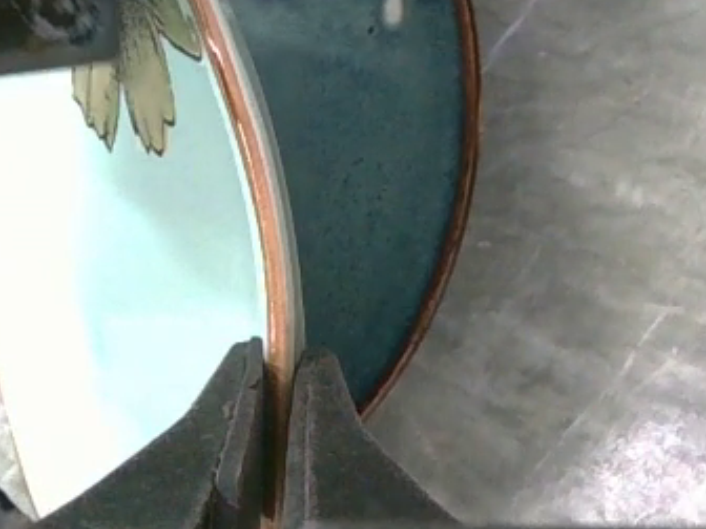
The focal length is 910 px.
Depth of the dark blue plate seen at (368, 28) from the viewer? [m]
0.212 m

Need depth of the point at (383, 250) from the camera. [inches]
8.0 in

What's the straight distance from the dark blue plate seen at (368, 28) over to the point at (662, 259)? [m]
0.084 m

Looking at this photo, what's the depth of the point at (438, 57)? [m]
0.199 m

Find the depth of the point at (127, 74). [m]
0.184 m

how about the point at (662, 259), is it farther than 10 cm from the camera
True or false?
true

